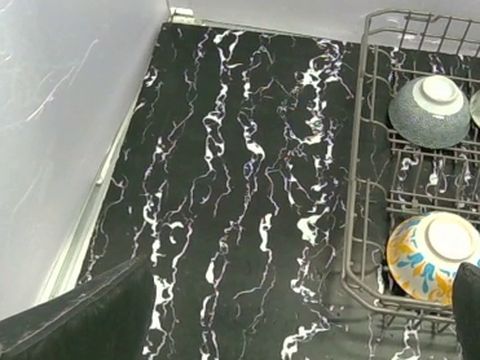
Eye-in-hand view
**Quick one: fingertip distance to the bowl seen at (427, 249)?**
The straight-line distance between the gripper tips and the bowl seen at (427, 249) is 424 millimeters.

